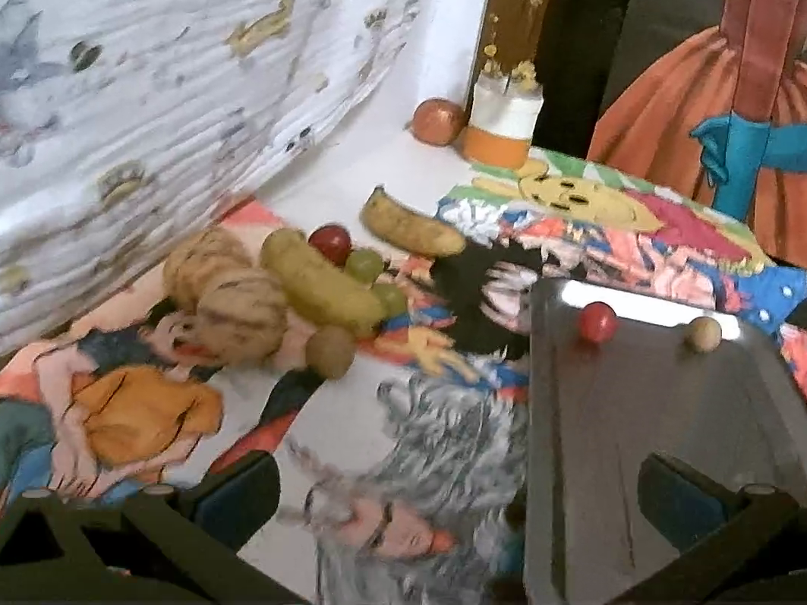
Q1. Suppose someone mistakenly exchanged the positions of the brown ball and the orange-banded jar. Would the orange-banded jar end up on the right or left of the brown ball from this camera's view? Answer in JSON.
A1. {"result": "left"}

Q2. If y increases upward from the bottom of the image, is the y of the orange-banded jar minus the y of the brown ball positive or negative? Answer in JSON.
A2. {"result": "positive"}

Q3. Is a leftward sweep from the image centre the one that risks meeting the hanging printed cloth at pixel 74,60? Answer in JSON.
A3. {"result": "yes"}

Q4. Measuring horizontal pixel position from the image's left edge, is the brown ball farther from that edge than the orange-banded jar? Answer in JSON.
A4. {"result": "no"}

Q5. Which side of the photo, top or bottom, should a crop start from so that the orange-banded jar disappears before the brown ball? Answer in JSON.
A5. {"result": "top"}

